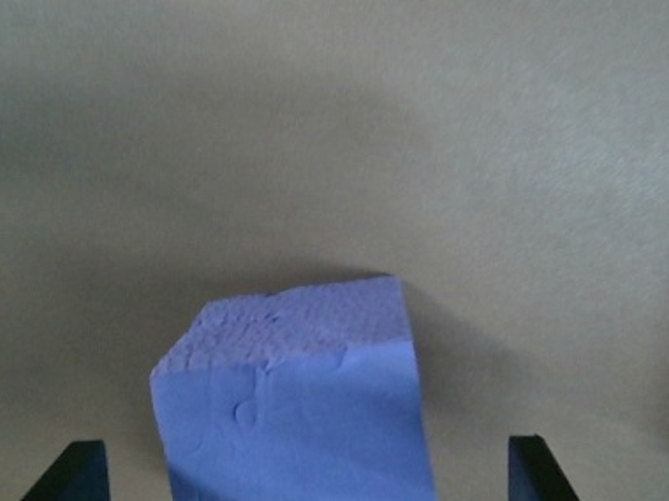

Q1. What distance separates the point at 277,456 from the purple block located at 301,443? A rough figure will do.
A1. approx. 6 millimeters

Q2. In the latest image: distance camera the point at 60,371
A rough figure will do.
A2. approx. 213 millimeters

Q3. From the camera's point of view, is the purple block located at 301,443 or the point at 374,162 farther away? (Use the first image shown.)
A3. the point at 374,162

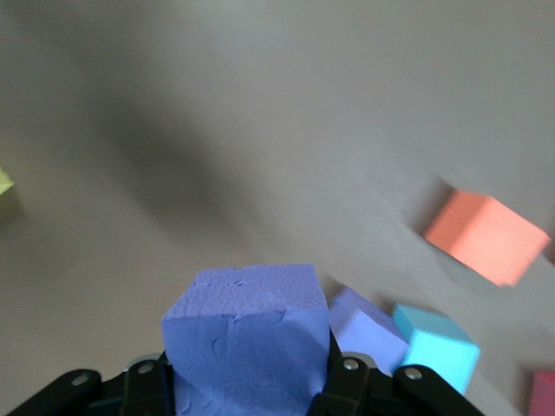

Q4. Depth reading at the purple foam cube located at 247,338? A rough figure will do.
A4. approx. 115 millimeters

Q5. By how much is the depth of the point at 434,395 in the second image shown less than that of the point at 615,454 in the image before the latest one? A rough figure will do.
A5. 115 millimeters

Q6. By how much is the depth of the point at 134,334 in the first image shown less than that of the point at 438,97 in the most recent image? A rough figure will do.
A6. 117 millimeters

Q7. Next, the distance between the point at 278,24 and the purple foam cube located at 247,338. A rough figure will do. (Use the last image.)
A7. approx. 304 millimeters

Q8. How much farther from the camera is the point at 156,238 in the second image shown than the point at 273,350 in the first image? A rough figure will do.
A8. 199 millimeters

